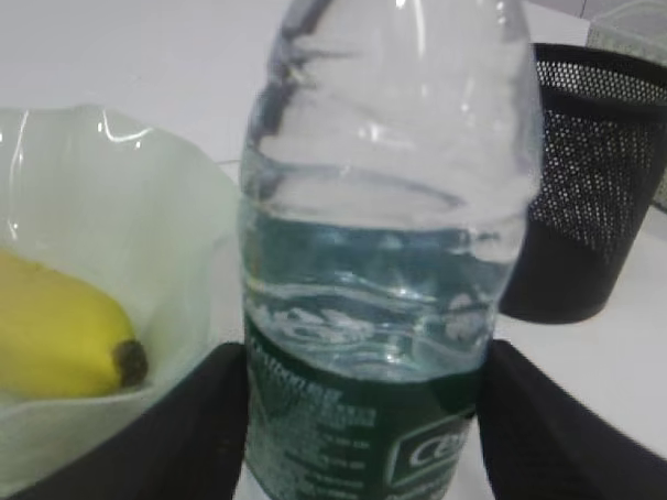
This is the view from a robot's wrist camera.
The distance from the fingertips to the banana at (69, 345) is 95 millimetres.
